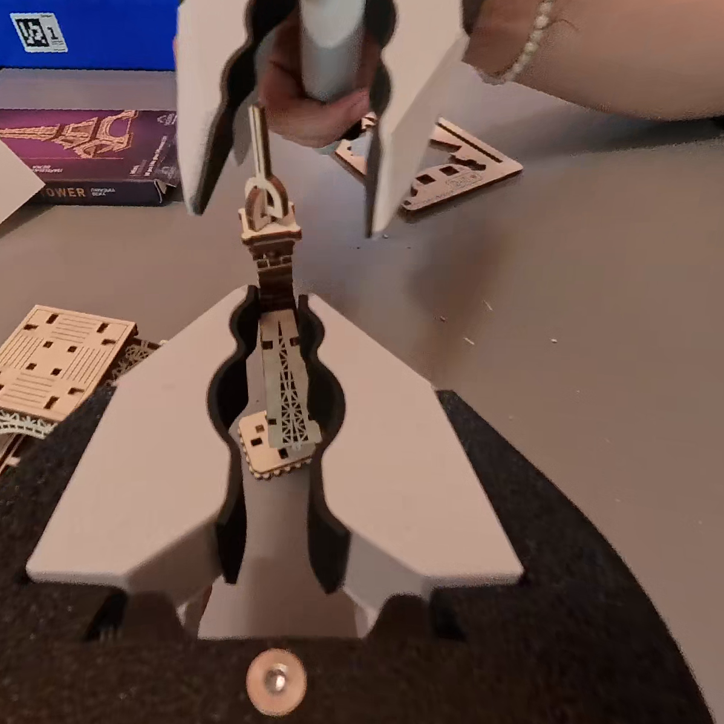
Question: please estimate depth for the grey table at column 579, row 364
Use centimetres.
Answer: It's 23.7 cm away.

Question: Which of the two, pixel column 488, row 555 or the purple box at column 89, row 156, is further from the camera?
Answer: The purple box at column 89, row 156 lies farther out.

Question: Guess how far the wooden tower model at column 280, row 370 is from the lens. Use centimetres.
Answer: 15.0 cm, roughly.

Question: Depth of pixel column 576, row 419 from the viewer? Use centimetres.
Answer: Depth: 21.9 cm.

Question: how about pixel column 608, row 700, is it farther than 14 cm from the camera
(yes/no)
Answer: no

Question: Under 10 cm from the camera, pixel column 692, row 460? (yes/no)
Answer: no

